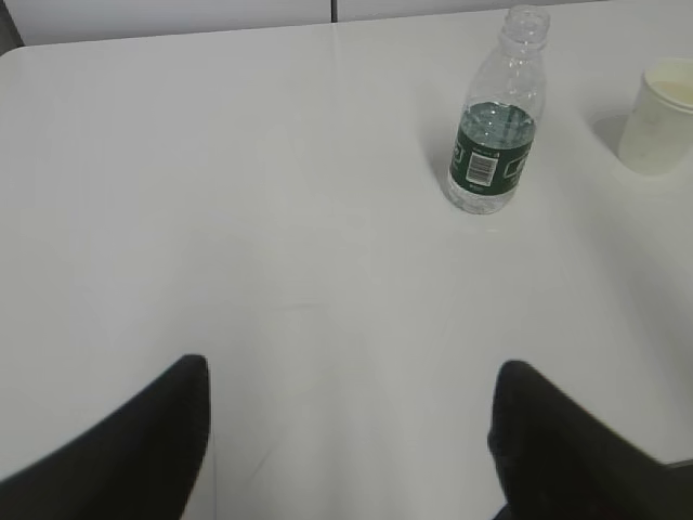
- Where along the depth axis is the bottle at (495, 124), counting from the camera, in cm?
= 39.3
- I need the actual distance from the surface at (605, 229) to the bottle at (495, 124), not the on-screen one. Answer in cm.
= 14.3
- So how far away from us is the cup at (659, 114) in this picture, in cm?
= 44.9
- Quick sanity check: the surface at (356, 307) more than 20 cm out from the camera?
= yes
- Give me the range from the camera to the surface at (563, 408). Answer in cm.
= 9.6
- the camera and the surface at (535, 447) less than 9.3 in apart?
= yes
